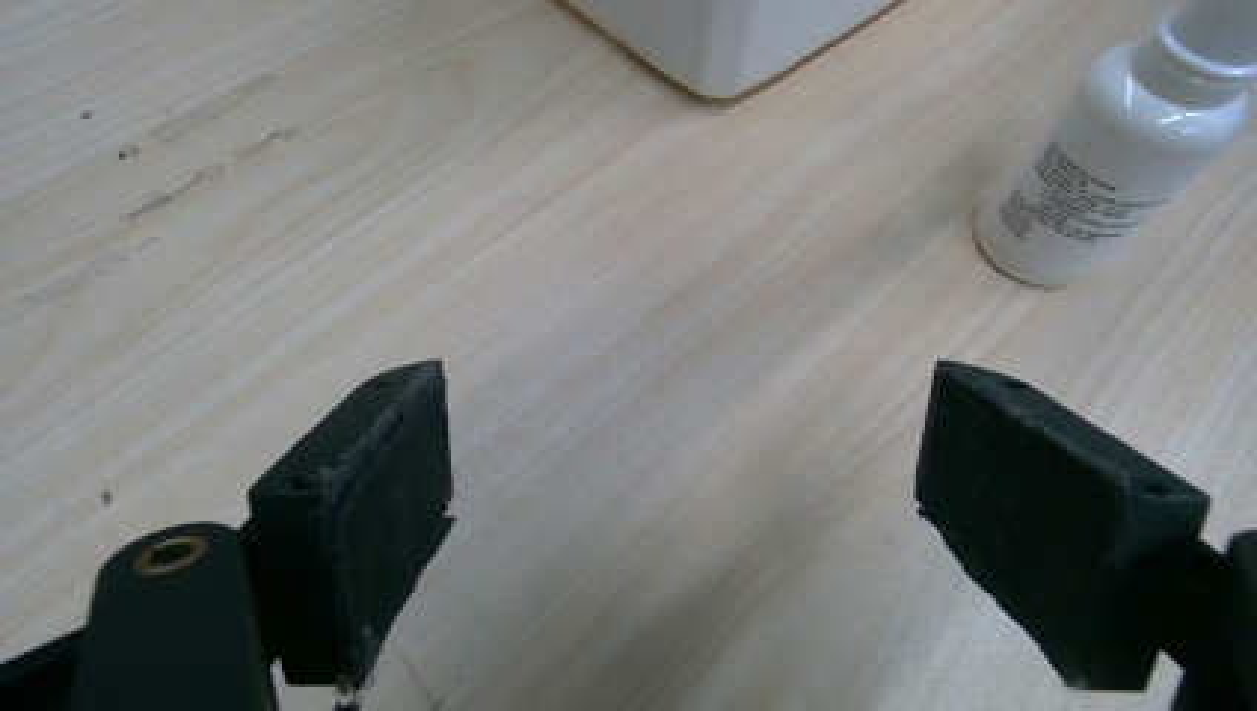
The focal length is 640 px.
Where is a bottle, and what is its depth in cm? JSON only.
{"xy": [1107, 158], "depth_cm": 13.3}
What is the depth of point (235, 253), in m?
0.173
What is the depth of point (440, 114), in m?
0.198
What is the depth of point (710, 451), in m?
0.148
